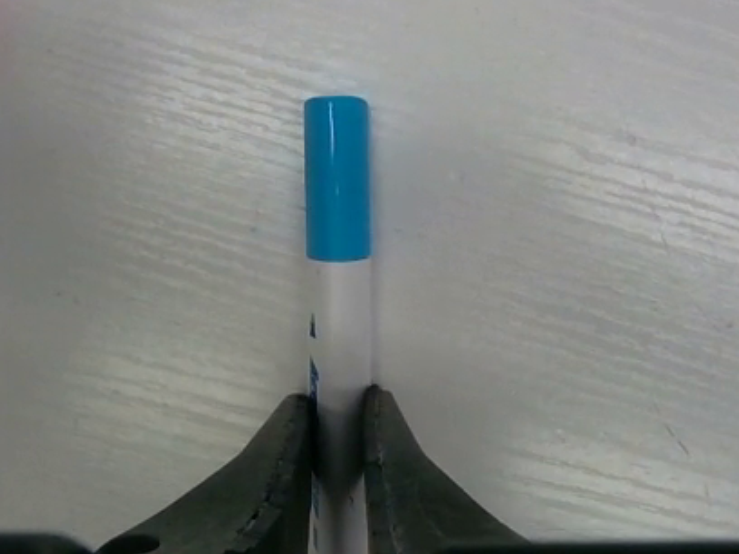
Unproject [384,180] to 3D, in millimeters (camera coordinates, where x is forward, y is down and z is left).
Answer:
(142, -19, -3)

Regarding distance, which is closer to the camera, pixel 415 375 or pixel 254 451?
pixel 254 451

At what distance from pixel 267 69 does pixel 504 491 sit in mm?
99

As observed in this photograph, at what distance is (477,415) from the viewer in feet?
0.487

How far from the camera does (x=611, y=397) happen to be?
147 millimetres

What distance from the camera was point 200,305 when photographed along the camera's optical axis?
0.481 ft

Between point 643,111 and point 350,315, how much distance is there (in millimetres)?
69

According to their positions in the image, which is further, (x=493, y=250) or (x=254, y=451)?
(x=493, y=250)

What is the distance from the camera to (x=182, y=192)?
0.470 ft

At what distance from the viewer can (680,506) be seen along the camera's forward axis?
5.91 inches

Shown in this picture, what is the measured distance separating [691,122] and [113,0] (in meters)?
0.113

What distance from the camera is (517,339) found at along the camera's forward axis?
14.6 centimetres

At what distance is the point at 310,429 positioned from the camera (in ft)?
0.422

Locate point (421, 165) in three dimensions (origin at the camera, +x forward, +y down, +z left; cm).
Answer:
(14.2, -2.2, -1.0)

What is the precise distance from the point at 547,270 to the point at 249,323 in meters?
0.061

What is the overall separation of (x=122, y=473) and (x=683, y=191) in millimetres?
130

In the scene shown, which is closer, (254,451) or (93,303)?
(254,451)

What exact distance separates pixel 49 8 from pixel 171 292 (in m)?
0.059

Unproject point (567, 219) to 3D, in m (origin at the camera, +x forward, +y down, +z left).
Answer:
(0.143, -0.011, -0.039)

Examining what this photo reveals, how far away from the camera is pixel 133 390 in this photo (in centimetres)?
14.9

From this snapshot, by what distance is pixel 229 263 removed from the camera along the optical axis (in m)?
0.145
